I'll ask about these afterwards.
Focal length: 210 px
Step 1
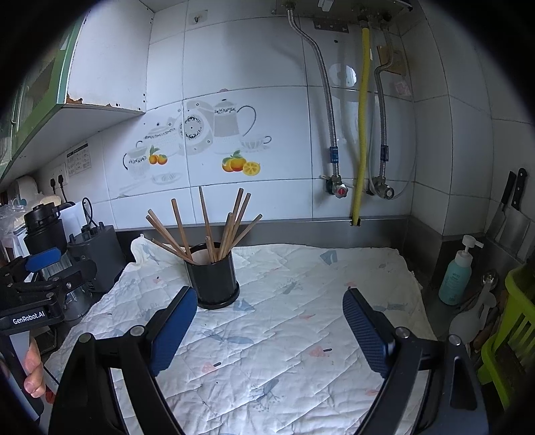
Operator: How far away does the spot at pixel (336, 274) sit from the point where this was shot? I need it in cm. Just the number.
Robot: 48.2
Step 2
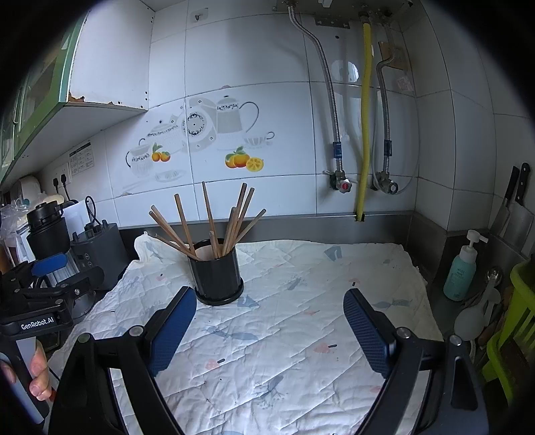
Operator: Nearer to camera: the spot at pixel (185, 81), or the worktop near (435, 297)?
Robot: worktop near (435, 297)
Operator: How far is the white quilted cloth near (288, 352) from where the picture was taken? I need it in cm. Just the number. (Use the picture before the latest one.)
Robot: 29.6
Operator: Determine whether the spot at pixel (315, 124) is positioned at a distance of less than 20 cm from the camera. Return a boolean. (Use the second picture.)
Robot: False
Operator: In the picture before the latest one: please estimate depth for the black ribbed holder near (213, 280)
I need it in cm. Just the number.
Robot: 38.5
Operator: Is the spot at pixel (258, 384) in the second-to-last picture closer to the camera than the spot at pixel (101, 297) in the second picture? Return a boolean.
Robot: True
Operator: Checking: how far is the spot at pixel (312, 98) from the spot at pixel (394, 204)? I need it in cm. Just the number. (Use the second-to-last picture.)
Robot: 38.4
